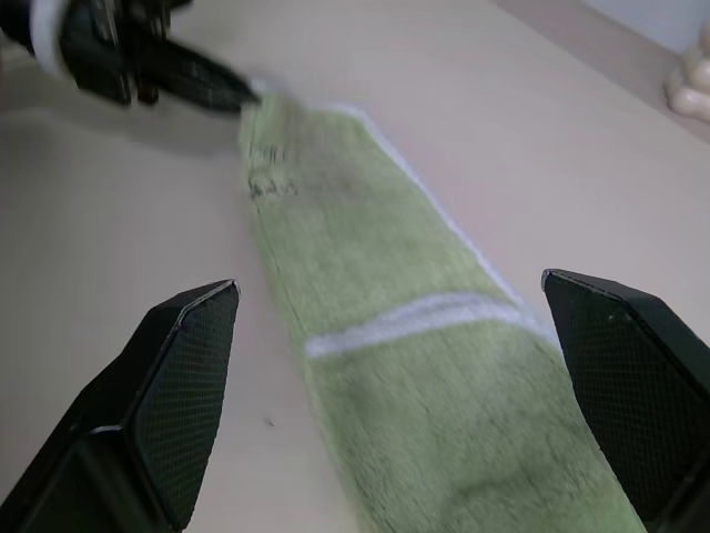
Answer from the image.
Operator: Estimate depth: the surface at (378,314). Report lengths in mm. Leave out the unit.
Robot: 221
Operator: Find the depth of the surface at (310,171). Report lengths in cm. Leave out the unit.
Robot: 29.5
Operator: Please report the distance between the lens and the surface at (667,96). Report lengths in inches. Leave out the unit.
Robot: 18.3
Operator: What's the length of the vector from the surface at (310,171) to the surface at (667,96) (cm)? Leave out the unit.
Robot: 42.4
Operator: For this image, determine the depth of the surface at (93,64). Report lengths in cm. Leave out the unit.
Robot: 23.4
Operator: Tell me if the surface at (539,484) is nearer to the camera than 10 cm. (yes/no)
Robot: No
